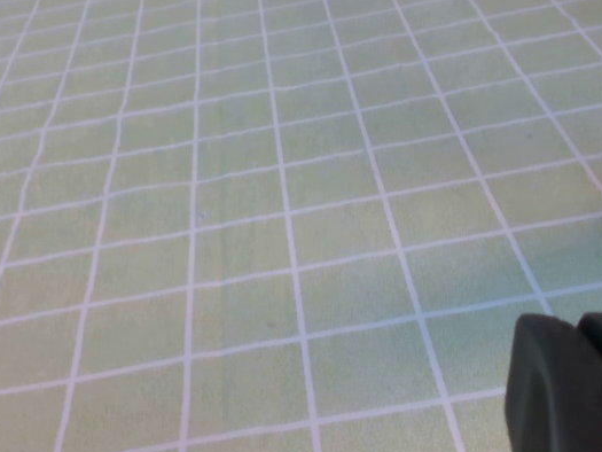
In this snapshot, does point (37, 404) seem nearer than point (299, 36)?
Yes

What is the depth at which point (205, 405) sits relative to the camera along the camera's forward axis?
0.27 metres

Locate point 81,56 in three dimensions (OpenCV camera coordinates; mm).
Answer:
(-157, -121, 498)

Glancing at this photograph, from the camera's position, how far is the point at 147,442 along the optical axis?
10.12 inches

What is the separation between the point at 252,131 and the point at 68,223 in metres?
0.11

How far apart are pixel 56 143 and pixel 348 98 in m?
0.18

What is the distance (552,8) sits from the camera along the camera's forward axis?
441 millimetres

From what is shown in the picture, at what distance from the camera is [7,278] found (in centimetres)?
33.7

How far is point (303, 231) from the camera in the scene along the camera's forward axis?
32.7cm

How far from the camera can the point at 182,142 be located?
0.40 m

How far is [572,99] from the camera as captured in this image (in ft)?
1.21

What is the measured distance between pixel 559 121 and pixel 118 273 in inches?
9.17

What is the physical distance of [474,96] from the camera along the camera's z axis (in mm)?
385

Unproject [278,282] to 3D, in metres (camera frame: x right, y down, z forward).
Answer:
(-0.010, 0.025, 0.306)

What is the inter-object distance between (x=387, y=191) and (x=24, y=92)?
275 millimetres

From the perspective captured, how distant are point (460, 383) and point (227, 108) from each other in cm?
23.2

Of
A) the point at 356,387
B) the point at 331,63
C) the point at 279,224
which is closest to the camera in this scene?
the point at 356,387

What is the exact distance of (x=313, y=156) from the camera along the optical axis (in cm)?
36.9

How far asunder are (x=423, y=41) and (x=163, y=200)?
197 millimetres

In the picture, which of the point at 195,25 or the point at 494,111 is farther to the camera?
the point at 195,25

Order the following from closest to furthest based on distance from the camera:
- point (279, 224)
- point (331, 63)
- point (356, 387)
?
point (356, 387) < point (279, 224) < point (331, 63)

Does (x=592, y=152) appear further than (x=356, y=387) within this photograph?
Yes

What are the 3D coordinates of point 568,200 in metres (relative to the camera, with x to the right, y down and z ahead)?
(0.120, -0.012, 0.314)
